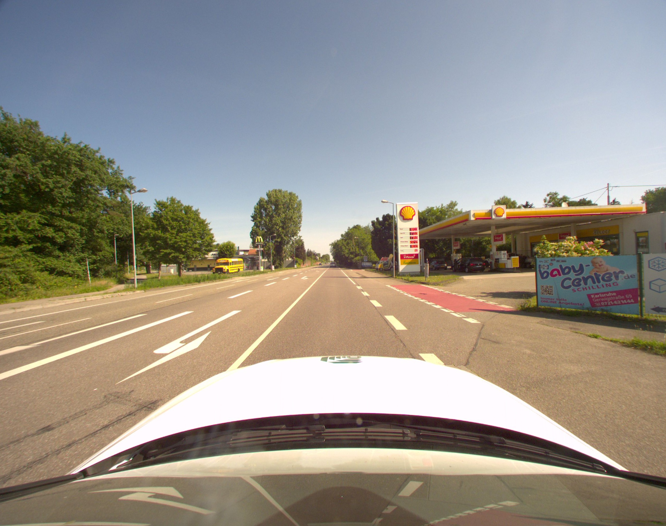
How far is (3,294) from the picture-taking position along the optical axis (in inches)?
531

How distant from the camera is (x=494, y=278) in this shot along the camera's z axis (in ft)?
62.8

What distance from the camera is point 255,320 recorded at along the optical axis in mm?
6509

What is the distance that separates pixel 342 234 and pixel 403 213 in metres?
52.0

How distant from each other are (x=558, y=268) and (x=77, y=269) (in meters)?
32.4

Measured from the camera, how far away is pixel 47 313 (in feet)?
32.0

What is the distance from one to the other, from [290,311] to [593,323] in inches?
297

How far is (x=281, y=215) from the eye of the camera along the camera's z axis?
7562 cm

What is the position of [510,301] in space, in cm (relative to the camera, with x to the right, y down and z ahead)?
(641, 147, 926)

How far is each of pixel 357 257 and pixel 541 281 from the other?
2232 inches

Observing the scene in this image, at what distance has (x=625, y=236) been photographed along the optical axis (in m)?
22.7

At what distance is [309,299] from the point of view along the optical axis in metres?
10.3

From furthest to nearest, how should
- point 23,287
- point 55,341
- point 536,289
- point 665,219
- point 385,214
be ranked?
point 385,214
point 665,219
point 23,287
point 536,289
point 55,341

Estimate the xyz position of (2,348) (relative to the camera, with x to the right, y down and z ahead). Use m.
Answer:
(-6.48, 1.67, 4.83)

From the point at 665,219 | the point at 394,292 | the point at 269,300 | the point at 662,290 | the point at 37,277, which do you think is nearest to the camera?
the point at 662,290

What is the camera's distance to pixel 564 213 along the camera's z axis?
21572 millimetres

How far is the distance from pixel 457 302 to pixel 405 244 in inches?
612

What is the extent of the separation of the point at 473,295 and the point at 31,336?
14096 millimetres

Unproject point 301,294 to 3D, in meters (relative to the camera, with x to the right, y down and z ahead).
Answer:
(-1.70, 1.55, 11.74)

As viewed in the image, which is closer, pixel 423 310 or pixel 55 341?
pixel 55 341

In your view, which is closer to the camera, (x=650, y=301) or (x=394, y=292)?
(x=650, y=301)

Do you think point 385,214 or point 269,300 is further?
point 385,214

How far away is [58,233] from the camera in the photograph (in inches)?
877
